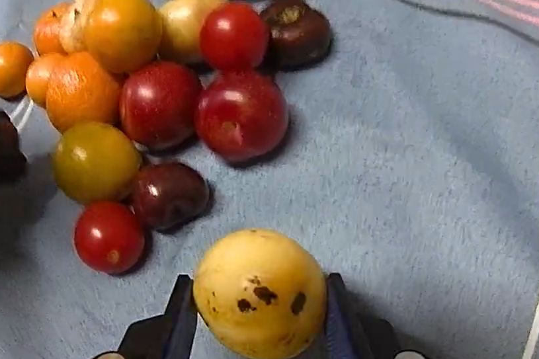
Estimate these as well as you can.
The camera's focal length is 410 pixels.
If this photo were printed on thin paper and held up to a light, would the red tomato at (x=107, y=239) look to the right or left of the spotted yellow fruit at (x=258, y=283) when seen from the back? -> right
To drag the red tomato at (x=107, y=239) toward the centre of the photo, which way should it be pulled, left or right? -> right
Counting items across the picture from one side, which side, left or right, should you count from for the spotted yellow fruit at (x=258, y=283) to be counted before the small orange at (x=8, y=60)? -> right
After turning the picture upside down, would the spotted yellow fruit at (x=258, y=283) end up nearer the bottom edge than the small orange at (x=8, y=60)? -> no
